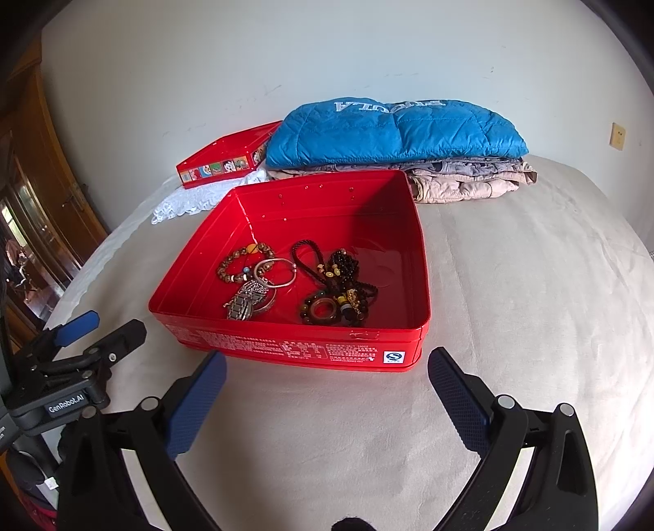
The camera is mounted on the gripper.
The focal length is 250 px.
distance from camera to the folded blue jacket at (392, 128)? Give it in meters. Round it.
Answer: Estimated at 0.35 meters.
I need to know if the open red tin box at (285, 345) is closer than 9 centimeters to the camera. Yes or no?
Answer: no
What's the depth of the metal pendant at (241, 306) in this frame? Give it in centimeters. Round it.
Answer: I'd estimate 24 centimeters.
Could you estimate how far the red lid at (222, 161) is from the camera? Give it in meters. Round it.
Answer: About 0.47 meters from the camera.
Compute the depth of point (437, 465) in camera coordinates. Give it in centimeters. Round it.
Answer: Estimated at 13 centimeters.
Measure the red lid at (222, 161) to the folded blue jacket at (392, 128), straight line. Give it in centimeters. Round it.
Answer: It comes to 36 centimeters.
